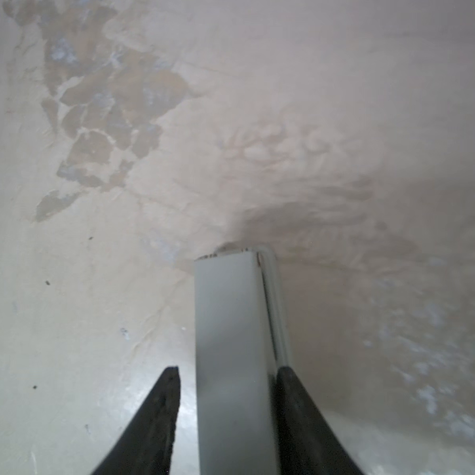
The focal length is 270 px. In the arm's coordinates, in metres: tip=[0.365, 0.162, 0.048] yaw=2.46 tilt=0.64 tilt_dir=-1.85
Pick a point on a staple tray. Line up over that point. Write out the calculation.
Staple tray: pixel (230, 329)
Going straight down, the gripper lands at: (225, 387)
Offset right in the picture ~ 0.004 m
Offset up in the picture ~ 0.020 m
Picture right, in the arm's axes = (cos(yaw), sin(yaw)) = (cos(2.46), sin(2.46)) = (-0.777, 0.630)
Picture up, in the arm's axes = (-sin(yaw), cos(yaw)) = (-0.630, -0.777)
Move = offset right * picture right + offset up * picture up = 0.004 * (-0.777, 0.630) + 0.020 * (-0.630, -0.777) = (-0.016, -0.013) m
New position = tip + move = (0.365, 0.162) + (-0.016, -0.013) = (0.349, 0.149) m
Length of the move = sqrt((-0.016)**2 + (-0.013)**2) = 0.021 m
Lined up to begin with (within 0.02 m)? 0.021 >= 0.02, so no
